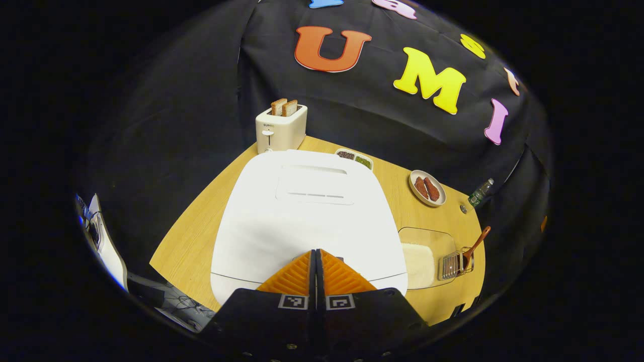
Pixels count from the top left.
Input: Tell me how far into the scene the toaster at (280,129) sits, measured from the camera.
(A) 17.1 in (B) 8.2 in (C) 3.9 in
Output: A
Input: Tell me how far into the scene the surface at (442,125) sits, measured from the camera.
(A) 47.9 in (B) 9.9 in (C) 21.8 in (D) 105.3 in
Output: C
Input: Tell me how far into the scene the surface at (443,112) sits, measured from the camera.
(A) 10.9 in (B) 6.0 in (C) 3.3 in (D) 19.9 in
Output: D
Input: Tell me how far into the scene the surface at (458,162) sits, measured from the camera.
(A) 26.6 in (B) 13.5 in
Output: A
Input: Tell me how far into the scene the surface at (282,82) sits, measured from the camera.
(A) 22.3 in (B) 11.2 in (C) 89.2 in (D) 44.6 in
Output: A
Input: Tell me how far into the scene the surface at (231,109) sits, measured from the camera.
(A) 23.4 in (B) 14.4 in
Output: A
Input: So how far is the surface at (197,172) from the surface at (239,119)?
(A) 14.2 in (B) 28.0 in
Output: A
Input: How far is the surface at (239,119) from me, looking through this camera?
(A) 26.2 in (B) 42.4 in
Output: A
